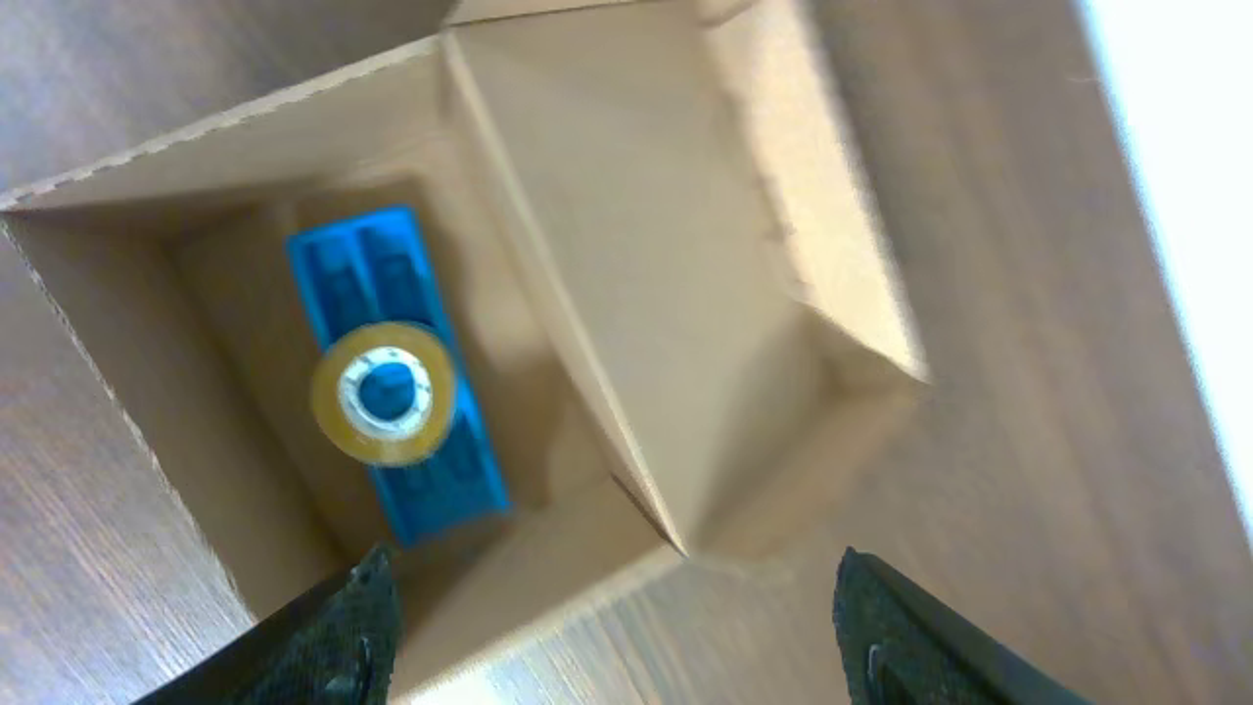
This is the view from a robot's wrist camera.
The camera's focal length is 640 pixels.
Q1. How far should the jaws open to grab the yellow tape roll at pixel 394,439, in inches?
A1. Around 2.2 in

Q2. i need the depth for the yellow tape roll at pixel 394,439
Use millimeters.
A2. Around 260 mm

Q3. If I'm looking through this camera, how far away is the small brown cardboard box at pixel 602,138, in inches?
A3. Around 9.5 in

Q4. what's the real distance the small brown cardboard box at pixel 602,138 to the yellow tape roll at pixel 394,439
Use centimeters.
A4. Around 14.7 cm

